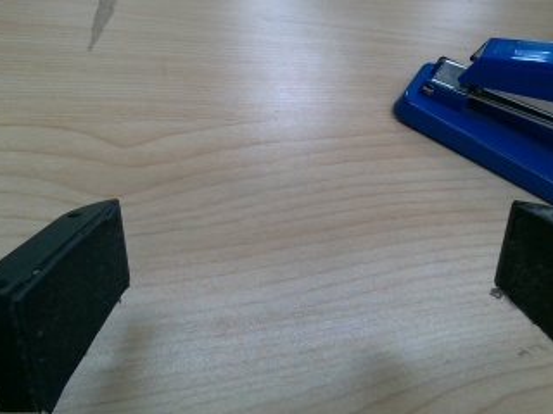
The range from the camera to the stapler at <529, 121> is 172 millimetres.
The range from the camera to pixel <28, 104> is 152 millimetres.
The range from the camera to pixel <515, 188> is 165 millimetres.
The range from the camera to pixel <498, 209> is 156 millimetres.
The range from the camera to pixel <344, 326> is 116 millimetres.
